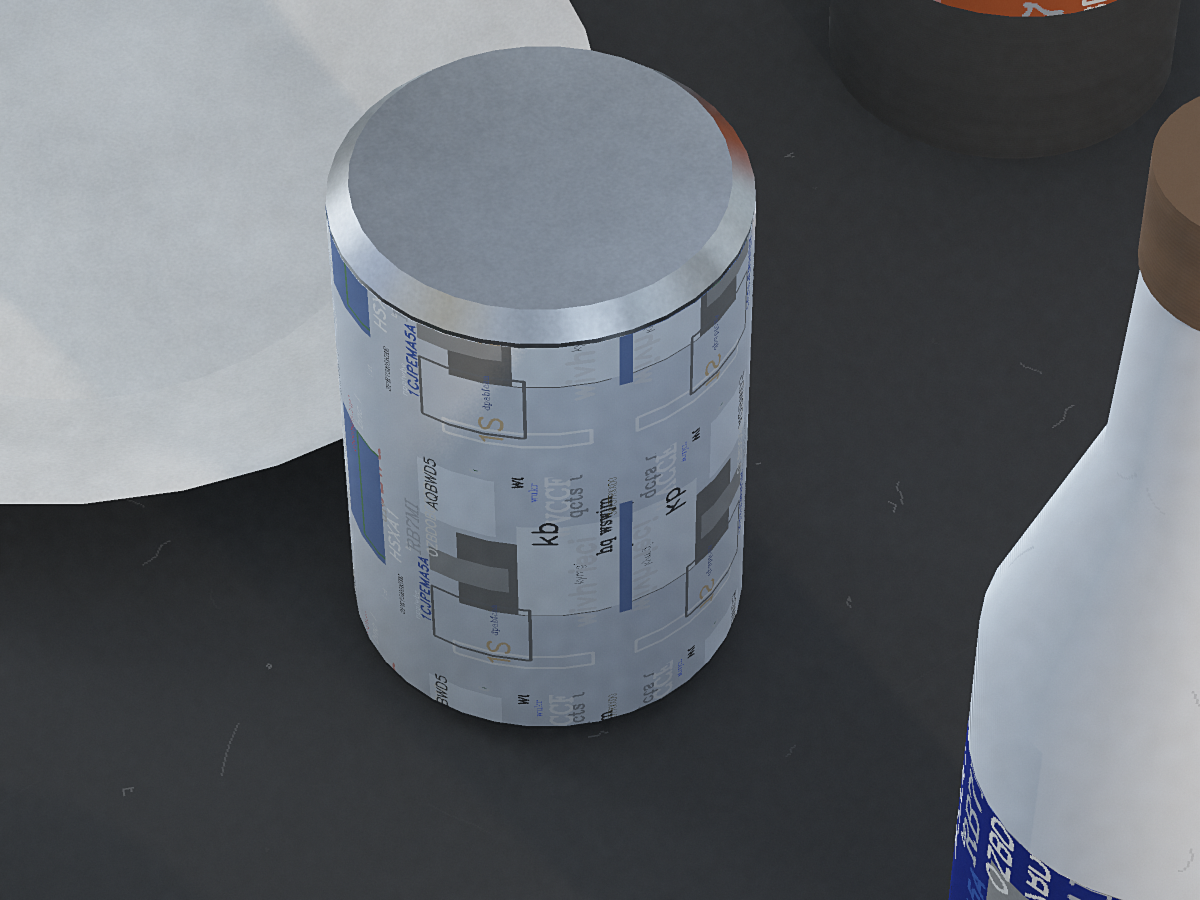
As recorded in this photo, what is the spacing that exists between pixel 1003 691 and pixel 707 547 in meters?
0.159

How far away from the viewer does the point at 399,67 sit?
32.37 inches

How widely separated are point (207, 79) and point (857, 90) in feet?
0.464

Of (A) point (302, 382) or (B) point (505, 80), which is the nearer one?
(B) point (505, 80)

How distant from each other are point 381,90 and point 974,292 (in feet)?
0.450

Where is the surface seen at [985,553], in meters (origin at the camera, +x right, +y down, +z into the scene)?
(0.075, 0.020, 0.737)

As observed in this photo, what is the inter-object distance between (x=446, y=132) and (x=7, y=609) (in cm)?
14.1

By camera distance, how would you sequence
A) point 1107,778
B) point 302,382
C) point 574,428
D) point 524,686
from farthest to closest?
point 302,382, point 524,686, point 574,428, point 1107,778

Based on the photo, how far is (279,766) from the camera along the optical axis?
27.65 inches

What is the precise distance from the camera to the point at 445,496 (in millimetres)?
662

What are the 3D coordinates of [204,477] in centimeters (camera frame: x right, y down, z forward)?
(-7.5, 0.5, 71.9)

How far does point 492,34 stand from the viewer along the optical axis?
81.6 cm

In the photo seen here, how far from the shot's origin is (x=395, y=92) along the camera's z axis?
2.182 ft

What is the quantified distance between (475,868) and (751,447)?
0.381ft

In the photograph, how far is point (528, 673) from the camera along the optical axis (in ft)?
2.266

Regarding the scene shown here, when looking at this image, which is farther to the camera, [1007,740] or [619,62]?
[619,62]

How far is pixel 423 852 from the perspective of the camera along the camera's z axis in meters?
0.689

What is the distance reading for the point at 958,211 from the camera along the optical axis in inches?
31.59

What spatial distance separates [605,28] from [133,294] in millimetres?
131

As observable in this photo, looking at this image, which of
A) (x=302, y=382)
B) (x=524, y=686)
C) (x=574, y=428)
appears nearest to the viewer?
(x=574, y=428)

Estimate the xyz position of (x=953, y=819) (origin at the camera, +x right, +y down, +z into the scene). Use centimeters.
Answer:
(6.5, 6.8, 69.3)

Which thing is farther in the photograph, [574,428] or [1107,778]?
[574,428]

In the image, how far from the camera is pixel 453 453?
2.139ft
